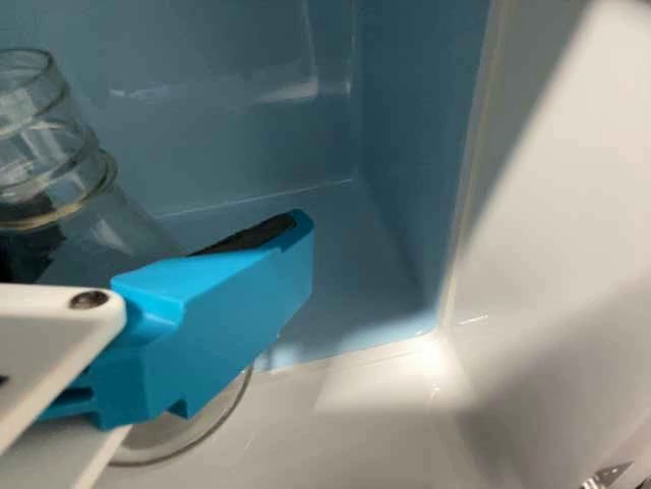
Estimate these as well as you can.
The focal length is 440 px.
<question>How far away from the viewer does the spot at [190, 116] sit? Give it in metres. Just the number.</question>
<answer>0.228</answer>
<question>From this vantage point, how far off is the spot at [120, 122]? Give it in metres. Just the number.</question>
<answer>0.222</answer>
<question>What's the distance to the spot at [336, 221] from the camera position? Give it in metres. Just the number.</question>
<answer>0.253</answer>
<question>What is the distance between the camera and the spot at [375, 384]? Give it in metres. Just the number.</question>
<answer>0.196</answer>
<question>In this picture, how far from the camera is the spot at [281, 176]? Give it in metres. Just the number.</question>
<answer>0.263</answer>
